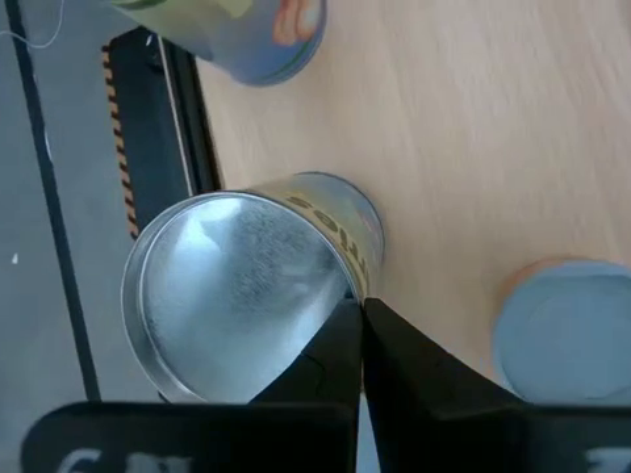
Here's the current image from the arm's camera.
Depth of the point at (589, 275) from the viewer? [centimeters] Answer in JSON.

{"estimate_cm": 14.8}

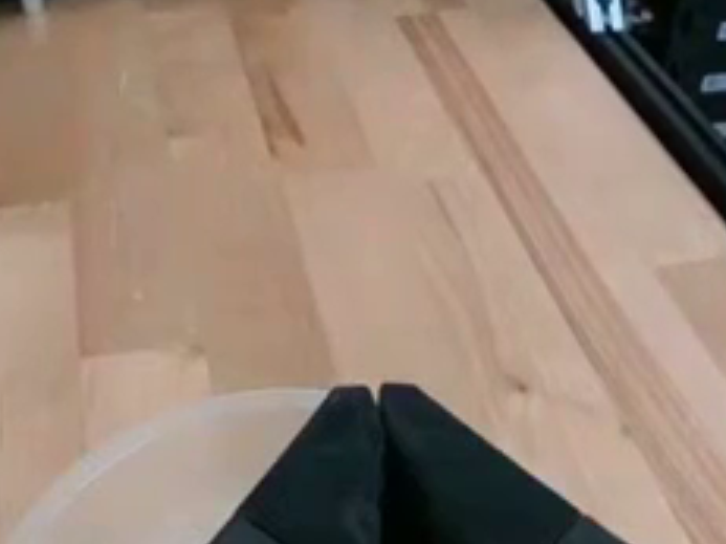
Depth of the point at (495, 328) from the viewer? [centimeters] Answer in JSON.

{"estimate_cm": 40.3}

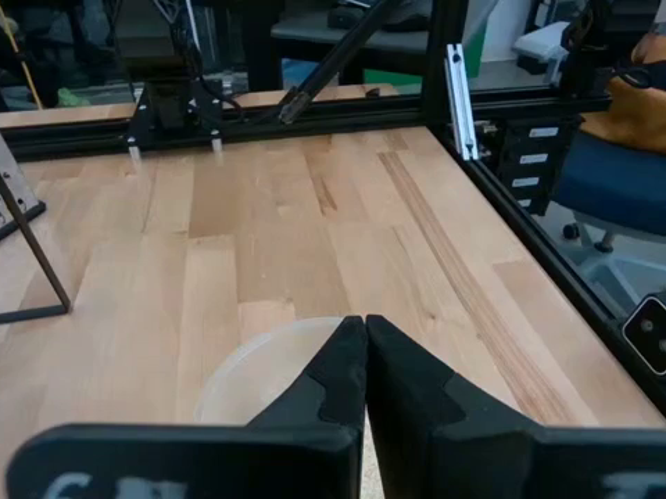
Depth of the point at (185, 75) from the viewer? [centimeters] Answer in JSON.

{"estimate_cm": 54.4}

